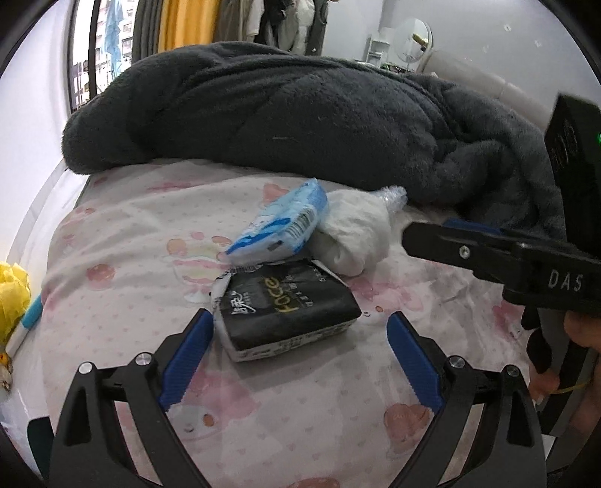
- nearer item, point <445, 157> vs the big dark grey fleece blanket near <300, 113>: The big dark grey fleece blanket near <300, 113>.
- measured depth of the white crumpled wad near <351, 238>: 14.5 centimetres.
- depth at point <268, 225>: 13.9 centimetres.
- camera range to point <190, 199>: 18.5 centimetres.
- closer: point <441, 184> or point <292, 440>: Point <292, 440>.
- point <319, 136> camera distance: 22.4 centimetres.
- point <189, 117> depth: 21.9 centimetres.
